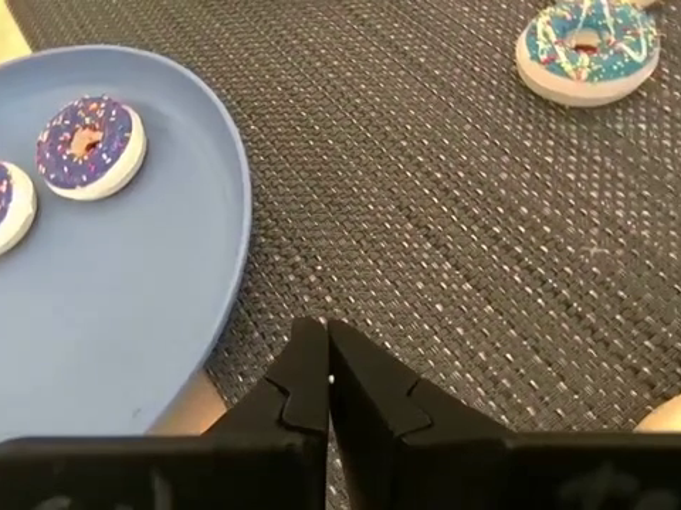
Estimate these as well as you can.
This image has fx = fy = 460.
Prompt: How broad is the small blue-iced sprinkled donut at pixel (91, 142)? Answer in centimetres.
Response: 4.7 cm

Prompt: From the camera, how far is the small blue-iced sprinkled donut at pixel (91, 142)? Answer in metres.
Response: 0.197 m

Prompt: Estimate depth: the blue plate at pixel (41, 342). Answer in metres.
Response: 0.175 m

